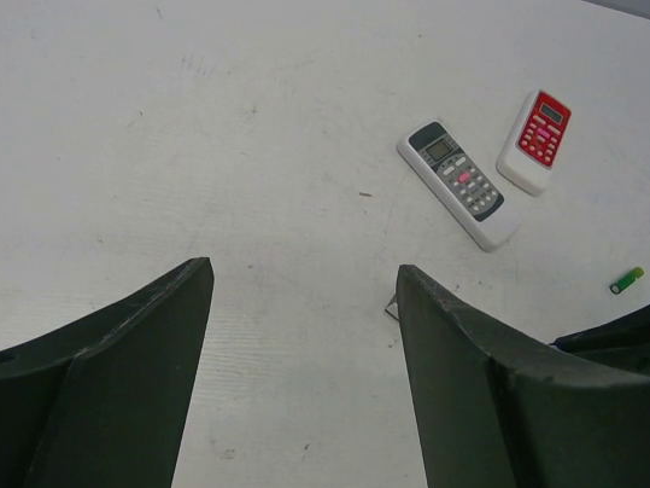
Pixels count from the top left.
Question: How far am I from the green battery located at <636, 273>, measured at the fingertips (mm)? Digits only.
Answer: 447

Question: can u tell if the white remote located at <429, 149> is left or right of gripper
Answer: right

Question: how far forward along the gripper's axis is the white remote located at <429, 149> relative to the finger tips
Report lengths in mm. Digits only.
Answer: 248

